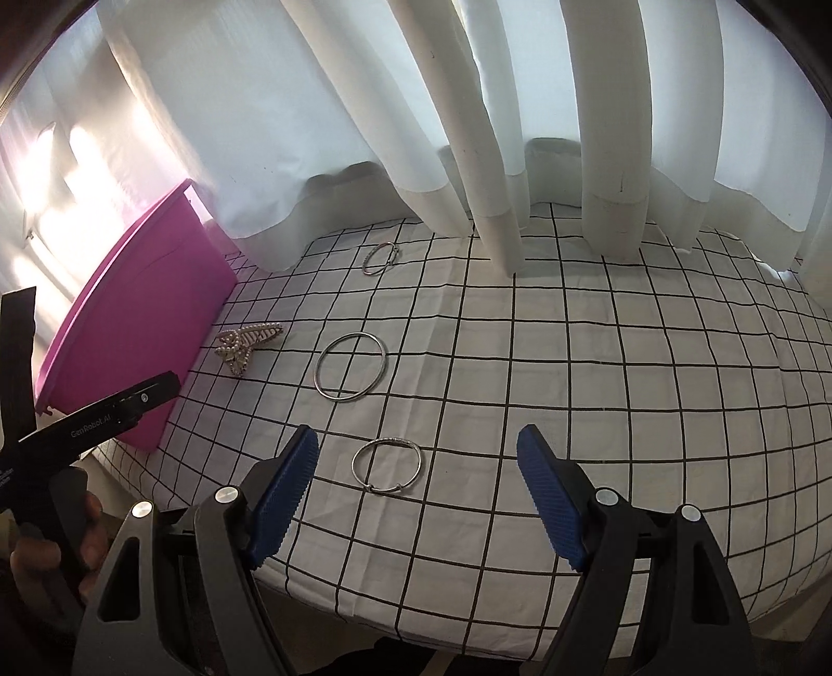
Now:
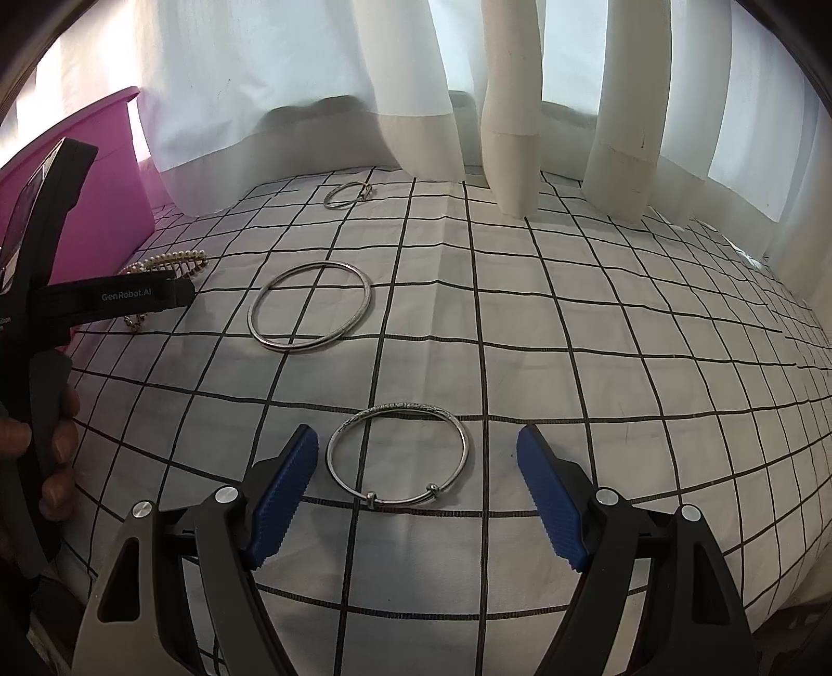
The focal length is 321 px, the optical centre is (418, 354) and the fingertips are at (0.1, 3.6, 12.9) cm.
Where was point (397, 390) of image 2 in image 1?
[392, 429]
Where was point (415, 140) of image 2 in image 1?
[423, 208]
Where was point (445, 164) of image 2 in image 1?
[452, 225]
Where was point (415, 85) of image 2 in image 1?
[409, 166]
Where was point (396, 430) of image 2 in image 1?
[389, 451]
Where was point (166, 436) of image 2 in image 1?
[269, 449]
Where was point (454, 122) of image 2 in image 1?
[451, 190]
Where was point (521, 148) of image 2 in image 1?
[495, 226]
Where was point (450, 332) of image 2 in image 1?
[427, 393]
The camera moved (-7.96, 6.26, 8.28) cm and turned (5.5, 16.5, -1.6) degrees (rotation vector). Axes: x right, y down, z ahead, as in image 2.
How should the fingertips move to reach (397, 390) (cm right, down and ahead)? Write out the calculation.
In image 1: (392, 429)
Lens distortion: small
With the camera's turn undone = (392, 429) rotated by (-5.5, -16.5, 1.6) degrees = (289, 467)
Disparity in x = 289 - 397 = -108 px
Pixels from centre = 289 - 418 = -129 px
Depth = (focal length · move right - pixels from centre · move ahead) / disparity = (321 · (-7.96) - (-129) · 8.28) / (-108) = (-2555.16 - (-1068.12)) / (-108) = -1487.04 / (-108) = 13.8 cm
Right of the camera = (x - centre x) · depth / focal length = (397 - 418) · 13.8 / 321 = -0.9 cm
Down from the camera = (y - centre y) · depth / focal length = (390 - 354) · 13.8 / 321 = 1.5 cm
From the fingertips = (right, down, depth) - fingertips = (-0.9, 1.5, 13.8) - (0.1, 3.6, 12.9) = (-1.0, -2.1, 0.9) cm
If I closed now, would that point be between the fingertips? maybe
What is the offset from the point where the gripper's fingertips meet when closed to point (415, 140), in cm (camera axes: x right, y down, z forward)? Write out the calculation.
In image 1: (423, 208)
Lens distortion: too large to triangulate
Estimated depth ≈ 24.0 cm
Right of the camera ≈ -0.3 cm
Down from the camera ≈ -19.1 cm
From the fingertips = (right, down, depth) - fingertips = (-0.3, -19.1, 24.0) - (0.1, 3.6, 12.9) = (-0.4, -22.7, 11.1) cm
If I closed now, would that point be between the fingertips? no
